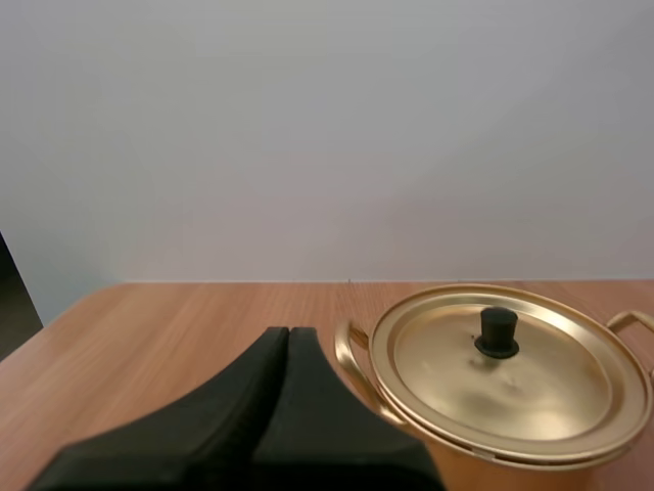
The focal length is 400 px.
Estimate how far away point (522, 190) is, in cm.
45.5
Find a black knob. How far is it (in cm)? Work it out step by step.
Location: (496, 342)
Opposite edges: (497, 307), (497, 358)
Span in pixels = 358 - 307 = 51 px
Real span ≈ 3.3 cm
Distance from the camera = focal length * real span / span in pixels = 400 * 3.3 / 51 = 25.9 cm
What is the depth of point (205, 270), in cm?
52.1
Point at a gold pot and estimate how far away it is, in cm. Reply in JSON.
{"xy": [539, 393], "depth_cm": 22.8}
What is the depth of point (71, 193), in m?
0.489
